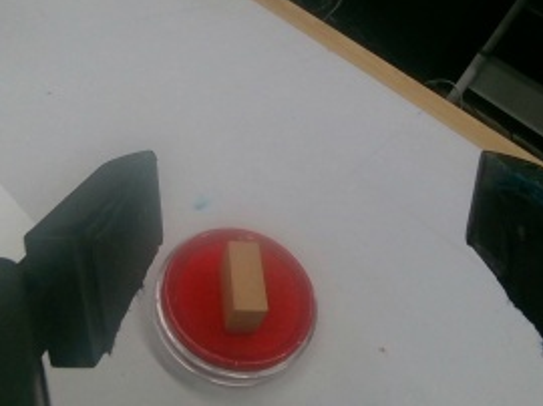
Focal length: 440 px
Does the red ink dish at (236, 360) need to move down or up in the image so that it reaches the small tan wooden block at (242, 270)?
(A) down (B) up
B
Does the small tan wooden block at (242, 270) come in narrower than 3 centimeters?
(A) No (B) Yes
B
